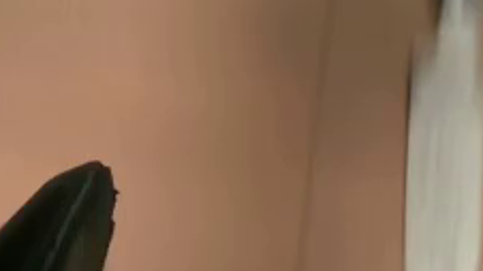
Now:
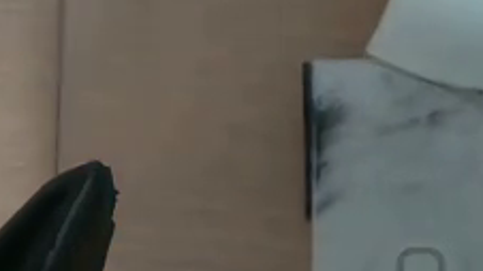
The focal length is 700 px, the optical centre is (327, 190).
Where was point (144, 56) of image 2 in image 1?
[345, 78]
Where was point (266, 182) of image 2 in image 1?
[389, 121]
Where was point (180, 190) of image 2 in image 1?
[357, 123]
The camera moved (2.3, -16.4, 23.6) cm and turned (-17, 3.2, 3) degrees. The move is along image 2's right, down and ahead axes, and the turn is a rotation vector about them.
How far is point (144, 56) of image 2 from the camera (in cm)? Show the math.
In image 1: (345, 78)
Lens distortion: small
With the camera's turn undone = (345, 78) rotated by (17, -3.2, -3) degrees = (293, -153)
Shift in y = -153 - 56 = -209 px
Pixels from centre = -153 - 190 = -343 px
Depth = (focal length × move down - pixels from centre × move ahead) / shift = (700 × (-16.4) - (-343) × 23.6) / (-209) = (-11480 - (-8094.8)) / (-209) = -3385.2 / (-209) = 16.2 cm
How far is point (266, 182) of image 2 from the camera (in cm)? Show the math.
In image 1: (389, 121)
Lens distortion: small
With the camera's turn undone = (389, 121) rotated by (17, -3.2, -3) degrees = (343, -104)
Shift in y = -104 - 182 = -286 px
Pixels from centre = -104 - 190 = -294 px
Depth = (focal length × move down - pixels from centre × move ahead) / shift = (700 × (-16.4) - (-294) × 23.6) / (-286) = (-11480 - (-6938.4)) / (-286) = -4541.6 / (-286) = 15.9 cm
